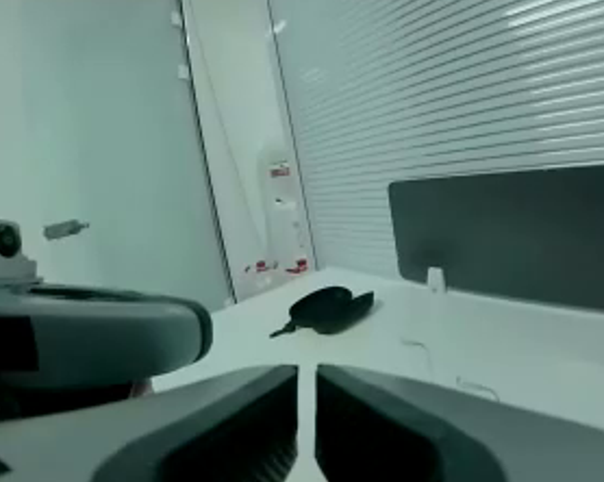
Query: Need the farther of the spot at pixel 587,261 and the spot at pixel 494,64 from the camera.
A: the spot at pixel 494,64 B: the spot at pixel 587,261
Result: A
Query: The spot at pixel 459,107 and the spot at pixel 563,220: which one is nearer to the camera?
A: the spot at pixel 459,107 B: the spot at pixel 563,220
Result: B
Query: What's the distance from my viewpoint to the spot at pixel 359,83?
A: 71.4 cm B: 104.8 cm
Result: A
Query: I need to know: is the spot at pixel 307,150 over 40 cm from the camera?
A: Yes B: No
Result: A
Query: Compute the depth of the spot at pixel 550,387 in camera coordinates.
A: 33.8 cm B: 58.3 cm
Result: A
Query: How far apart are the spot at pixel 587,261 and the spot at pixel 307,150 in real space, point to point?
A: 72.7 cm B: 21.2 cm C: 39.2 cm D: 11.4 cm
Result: A
